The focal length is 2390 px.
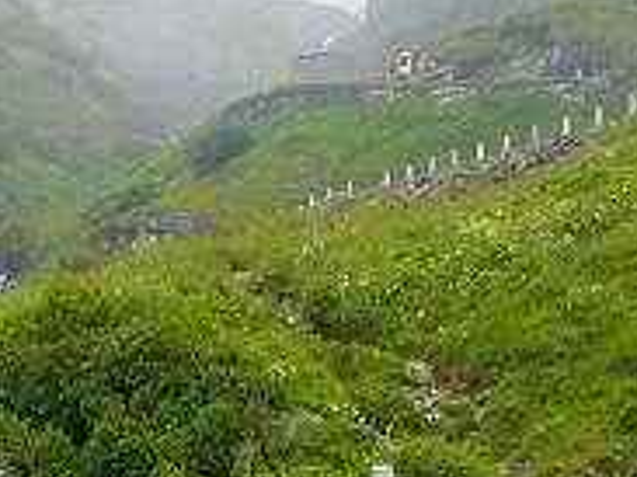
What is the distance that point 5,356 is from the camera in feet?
143

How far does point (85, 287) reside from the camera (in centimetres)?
4486

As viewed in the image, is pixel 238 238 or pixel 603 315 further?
pixel 238 238

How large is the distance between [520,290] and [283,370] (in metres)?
10.7

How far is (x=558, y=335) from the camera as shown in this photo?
48.8 meters

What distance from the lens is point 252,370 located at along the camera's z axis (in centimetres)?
4266

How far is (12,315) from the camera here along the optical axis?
4475 centimetres

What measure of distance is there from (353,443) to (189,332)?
12.8 ft

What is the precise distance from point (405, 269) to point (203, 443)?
17.0 meters

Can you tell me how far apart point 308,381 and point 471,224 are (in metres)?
17.5

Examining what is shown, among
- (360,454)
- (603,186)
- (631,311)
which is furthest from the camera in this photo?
(603,186)

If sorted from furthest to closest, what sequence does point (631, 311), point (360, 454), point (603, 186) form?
point (603, 186) → point (631, 311) → point (360, 454)

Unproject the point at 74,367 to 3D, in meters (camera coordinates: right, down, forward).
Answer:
(-4.36, 2.31, 42.72)

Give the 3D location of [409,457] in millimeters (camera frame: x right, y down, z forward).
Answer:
(1496, 3647, 40075)

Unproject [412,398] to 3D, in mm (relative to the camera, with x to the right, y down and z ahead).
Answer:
(1828, 3133, 47137)

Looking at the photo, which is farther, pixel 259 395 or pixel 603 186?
pixel 603 186

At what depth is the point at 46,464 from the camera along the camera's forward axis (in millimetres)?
40728

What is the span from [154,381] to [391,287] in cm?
1429

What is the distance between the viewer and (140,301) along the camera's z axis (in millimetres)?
44530

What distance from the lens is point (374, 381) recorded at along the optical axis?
47.2 meters

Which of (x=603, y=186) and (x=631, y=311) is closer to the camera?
(x=631, y=311)

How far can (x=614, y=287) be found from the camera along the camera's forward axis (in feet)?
166

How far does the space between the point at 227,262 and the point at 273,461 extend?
17.0m
